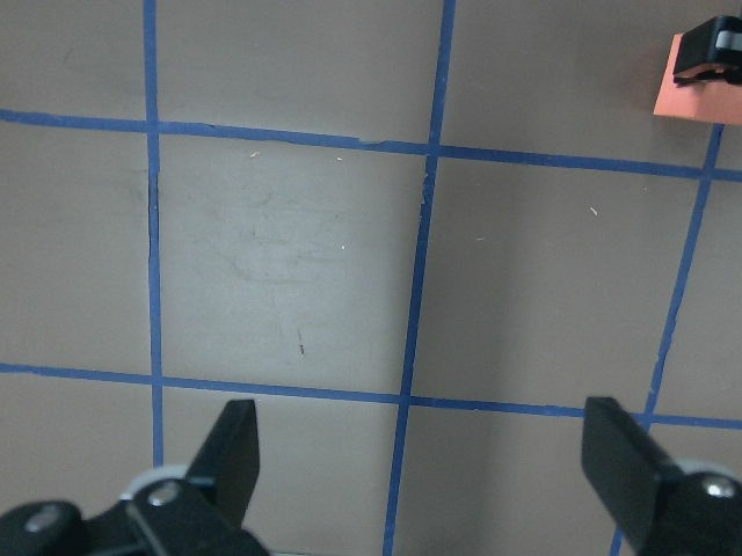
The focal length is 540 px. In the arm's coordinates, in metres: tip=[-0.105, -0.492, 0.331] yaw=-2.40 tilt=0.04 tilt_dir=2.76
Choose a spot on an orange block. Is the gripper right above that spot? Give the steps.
Orange block: at (714, 101)
Spot straight below the gripper: (395, 229)
Error right in the image: about 0.238 m
Error up in the image: about 0.101 m
Image right, in the arm's axes = (cos(yaw), sin(yaw)) = (cos(-2.40), sin(-2.40)) = (-0.737, -0.675)
Image up, in the arm's axes = (-sin(yaw), cos(yaw)) = (0.675, -0.737)
Move = error right * image right + error up * image up = 0.238 * (-0.737, -0.675) + 0.101 * (0.675, -0.737) = (-0.107, -0.235) m
New position = tip + move = (-0.105, -0.492) + (-0.107, -0.235) = (-0.212, -0.727) m
Length of the move = sqrt((-0.107)^2 + (-0.235)^2) = 0.258 m
Lined up (within 0.02 m)? 0.258 >= 0.02, so no
